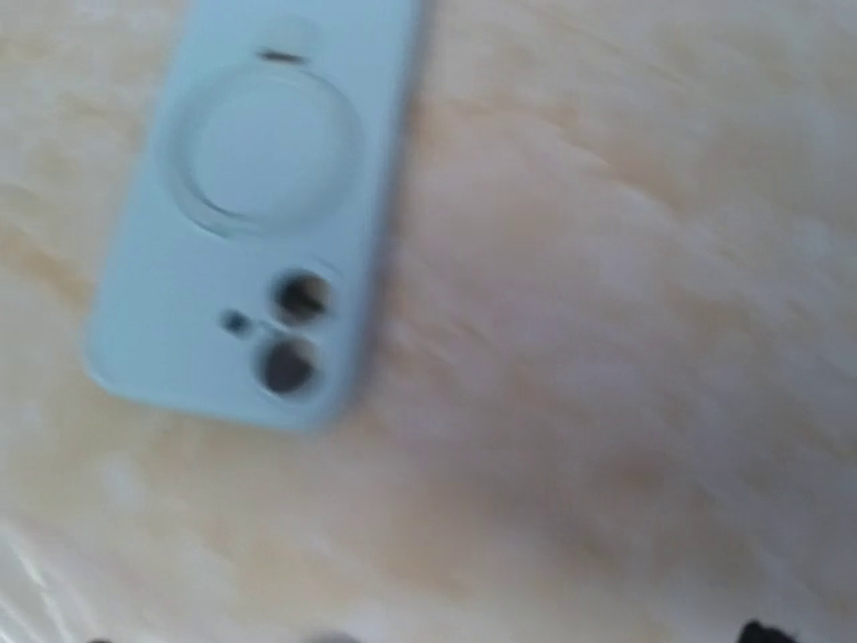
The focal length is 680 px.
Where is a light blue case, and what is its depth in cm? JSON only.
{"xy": [230, 315], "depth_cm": 17.8}
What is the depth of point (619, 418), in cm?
18.2
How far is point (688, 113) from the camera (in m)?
0.205
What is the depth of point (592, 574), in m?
0.172
